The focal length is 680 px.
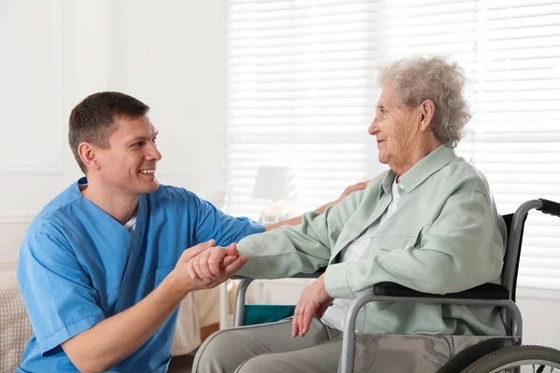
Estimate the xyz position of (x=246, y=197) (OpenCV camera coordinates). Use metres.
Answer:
(-0.20, 0.06, 4.04)

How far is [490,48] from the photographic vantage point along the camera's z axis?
3.33 meters

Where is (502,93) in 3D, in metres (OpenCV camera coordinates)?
(1.09, -0.45, 3.34)

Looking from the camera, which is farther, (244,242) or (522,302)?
(522,302)

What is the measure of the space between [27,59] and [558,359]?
3470mm

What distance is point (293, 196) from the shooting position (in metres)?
3.70

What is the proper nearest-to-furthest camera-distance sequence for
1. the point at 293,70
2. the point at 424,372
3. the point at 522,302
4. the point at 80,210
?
the point at 424,372 < the point at 80,210 < the point at 522,302 < the point at 293,70

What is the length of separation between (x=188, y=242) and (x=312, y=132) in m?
1.98

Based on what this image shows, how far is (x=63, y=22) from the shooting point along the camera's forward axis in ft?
13.1

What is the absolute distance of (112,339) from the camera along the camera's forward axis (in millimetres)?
1535

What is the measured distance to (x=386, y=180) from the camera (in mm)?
1757

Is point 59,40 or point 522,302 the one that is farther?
point 59,40

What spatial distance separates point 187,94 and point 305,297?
2794 millimetres

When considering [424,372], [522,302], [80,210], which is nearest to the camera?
[424,372]

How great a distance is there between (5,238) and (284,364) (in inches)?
112

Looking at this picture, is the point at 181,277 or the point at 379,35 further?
the point at 379,35

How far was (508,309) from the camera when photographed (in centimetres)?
148

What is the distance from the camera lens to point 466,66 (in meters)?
3.40

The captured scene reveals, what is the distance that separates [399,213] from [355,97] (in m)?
2.16

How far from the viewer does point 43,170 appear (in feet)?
13.0

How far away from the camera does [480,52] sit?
11.1ft

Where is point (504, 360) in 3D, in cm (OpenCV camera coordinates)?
(45, 35, 137)

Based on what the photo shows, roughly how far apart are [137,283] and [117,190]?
251 millimetres
